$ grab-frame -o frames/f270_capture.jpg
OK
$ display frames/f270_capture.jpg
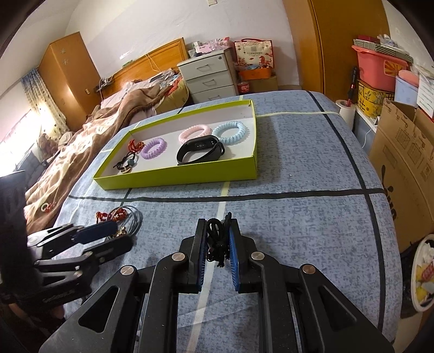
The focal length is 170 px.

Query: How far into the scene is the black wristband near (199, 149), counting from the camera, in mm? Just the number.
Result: 240
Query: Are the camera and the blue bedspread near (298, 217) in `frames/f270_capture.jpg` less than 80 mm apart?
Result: no
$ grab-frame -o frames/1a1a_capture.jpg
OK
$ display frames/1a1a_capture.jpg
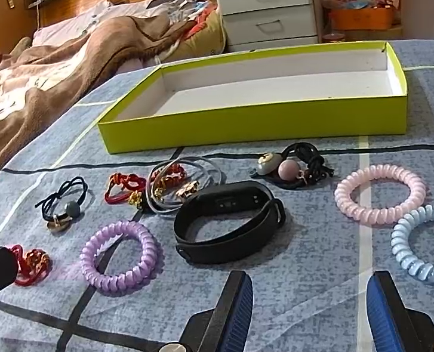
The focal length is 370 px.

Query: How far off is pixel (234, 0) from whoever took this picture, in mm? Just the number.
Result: 1369
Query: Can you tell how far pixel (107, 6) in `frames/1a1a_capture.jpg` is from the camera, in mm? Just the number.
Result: 1859
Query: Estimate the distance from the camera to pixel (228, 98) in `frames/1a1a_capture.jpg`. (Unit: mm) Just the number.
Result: 390
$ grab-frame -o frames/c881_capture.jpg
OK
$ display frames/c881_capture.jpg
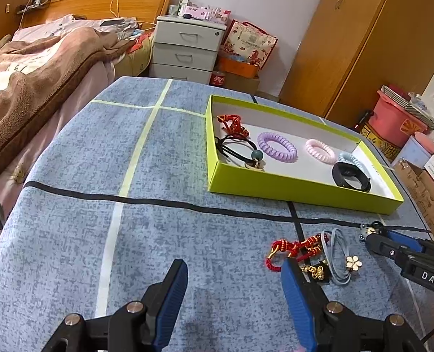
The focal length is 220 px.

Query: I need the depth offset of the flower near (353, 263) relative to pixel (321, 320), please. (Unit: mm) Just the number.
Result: 95
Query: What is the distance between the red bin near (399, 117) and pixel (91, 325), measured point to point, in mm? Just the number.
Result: 1239
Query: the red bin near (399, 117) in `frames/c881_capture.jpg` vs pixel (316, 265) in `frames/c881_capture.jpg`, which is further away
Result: red bin near (399, 117) in `frames/c881_capture.jpg`
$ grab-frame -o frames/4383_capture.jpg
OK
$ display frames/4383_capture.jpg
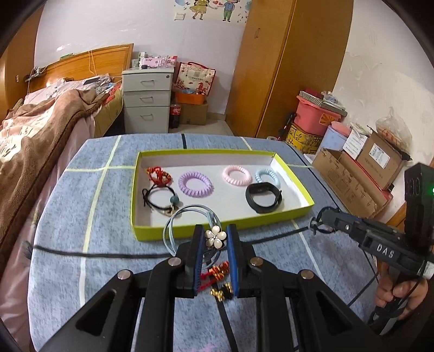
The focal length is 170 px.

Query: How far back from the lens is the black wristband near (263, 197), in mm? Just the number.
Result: 277
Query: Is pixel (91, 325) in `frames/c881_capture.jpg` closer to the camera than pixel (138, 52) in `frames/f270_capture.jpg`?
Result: yes
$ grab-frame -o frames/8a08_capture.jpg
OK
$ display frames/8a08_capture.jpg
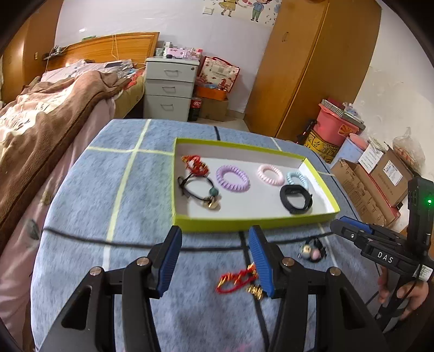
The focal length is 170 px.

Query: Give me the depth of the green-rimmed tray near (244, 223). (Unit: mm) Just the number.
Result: 186
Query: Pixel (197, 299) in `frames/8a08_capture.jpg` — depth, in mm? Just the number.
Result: 136
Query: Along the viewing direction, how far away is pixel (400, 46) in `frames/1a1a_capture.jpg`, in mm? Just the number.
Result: 415
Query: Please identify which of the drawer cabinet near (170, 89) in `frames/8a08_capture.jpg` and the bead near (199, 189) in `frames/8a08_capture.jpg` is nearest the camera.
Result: bead
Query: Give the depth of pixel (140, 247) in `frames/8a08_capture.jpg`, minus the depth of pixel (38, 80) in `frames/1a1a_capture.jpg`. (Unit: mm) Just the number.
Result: -1006
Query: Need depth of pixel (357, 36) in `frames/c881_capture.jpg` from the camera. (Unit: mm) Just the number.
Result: 783
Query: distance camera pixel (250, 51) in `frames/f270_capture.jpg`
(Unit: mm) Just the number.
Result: 1121
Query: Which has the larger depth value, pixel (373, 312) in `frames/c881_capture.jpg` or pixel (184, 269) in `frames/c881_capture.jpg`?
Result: pixel (373, 312) in `frames/c881_capture.jpg`
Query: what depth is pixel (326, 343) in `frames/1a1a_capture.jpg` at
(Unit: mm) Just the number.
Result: 141
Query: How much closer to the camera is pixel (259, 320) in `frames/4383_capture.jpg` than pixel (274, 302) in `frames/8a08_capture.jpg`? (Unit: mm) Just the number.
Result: 100
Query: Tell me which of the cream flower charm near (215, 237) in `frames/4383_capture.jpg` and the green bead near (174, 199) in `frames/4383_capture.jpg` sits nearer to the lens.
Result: cream flower charm
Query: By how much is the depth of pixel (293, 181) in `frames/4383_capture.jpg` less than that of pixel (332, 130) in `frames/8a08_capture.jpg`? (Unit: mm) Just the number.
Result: 535
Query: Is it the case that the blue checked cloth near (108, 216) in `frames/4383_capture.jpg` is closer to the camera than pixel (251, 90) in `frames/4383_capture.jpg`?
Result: yes
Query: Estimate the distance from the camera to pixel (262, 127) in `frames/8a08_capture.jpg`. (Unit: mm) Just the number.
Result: 1280
